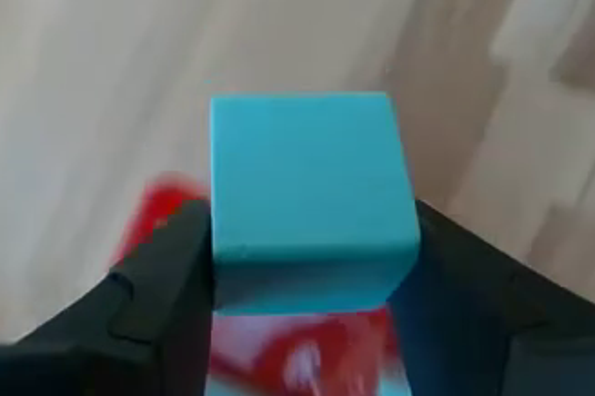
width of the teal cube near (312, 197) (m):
0.03
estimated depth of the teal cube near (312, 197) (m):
0.09
